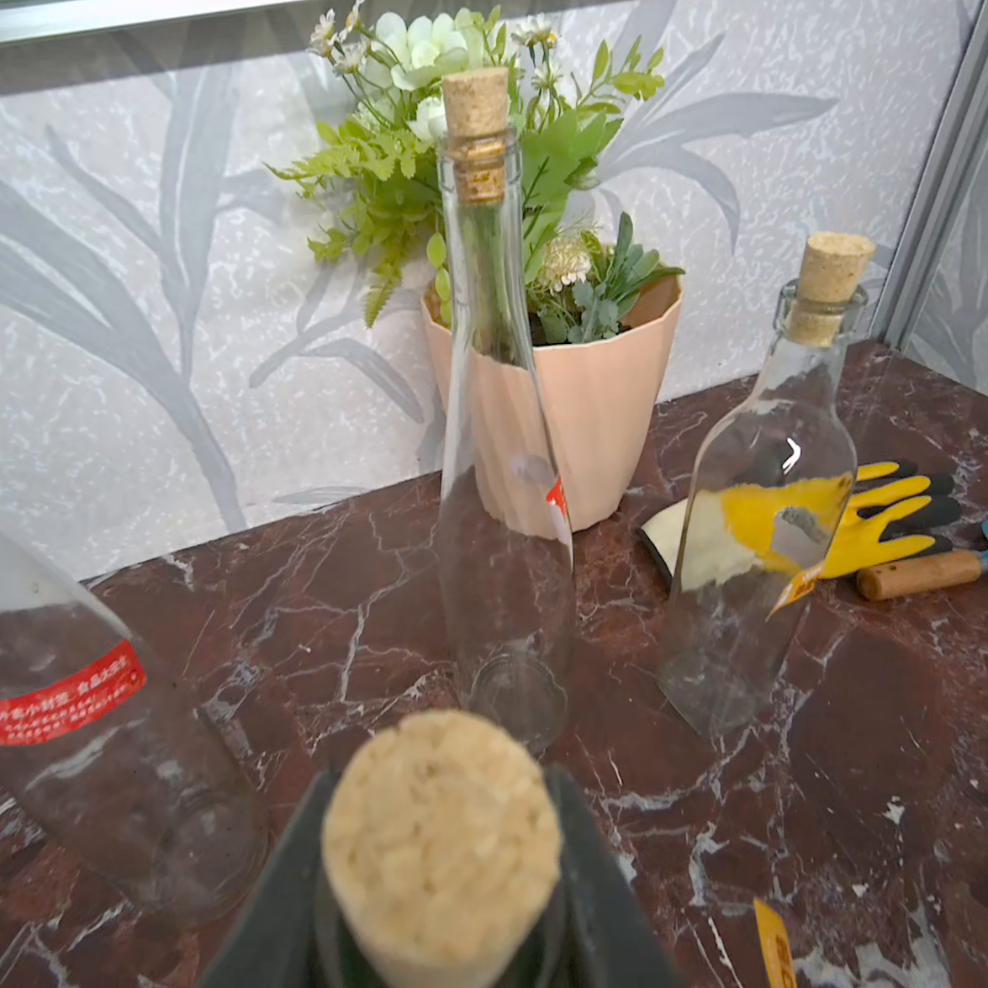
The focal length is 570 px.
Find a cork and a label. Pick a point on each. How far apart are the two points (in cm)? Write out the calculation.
Cork: pixel (441, 835), depth: about 6.6 cm
Label: pixel (25, 720), depth: about 20.4 cm
Difference in the image plane: about 15.7 cm
Depth difference = 20.4 - 6.6 = 13.8 cm
Distance = sqrt(difference in the image plane^2 + depth difference^2) = sqrt(15.7^2 + 13.8^2) = 20.9 cm
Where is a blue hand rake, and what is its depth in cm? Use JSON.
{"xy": [911, 576], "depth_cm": 40.5}
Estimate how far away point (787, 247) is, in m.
0.626
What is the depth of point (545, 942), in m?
0.063
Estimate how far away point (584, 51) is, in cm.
45.9
